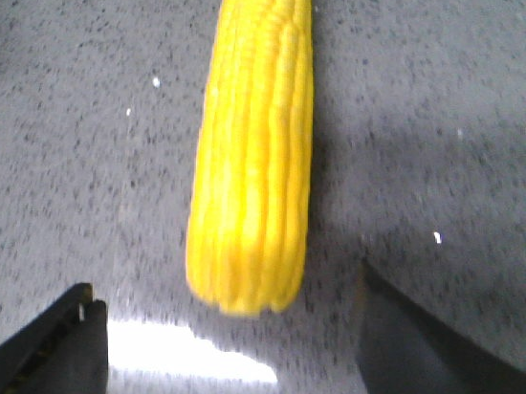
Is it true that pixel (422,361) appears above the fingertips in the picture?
Nope.

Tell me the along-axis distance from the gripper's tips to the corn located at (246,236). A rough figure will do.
Around 7 cm to go.

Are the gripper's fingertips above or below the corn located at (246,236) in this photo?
The gripper's fingertips appear below the corn located at (246,236) in the photo.

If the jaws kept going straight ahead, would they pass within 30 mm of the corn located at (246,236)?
yep

